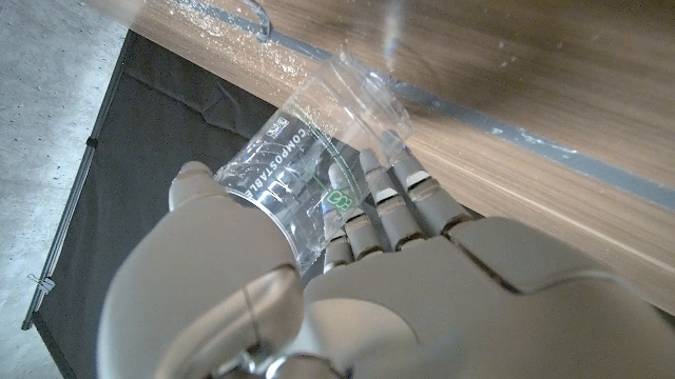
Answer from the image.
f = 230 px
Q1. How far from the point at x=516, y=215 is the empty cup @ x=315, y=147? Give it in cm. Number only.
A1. 26.7

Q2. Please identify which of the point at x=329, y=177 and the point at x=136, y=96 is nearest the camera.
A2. point at x=329, y=177

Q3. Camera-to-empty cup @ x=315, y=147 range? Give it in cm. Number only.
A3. 11.5

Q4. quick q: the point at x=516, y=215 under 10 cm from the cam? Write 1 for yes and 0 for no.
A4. 0

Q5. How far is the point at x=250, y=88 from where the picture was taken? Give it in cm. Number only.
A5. 46.3

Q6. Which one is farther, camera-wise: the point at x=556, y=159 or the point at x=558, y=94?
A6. point at x=556, y=159

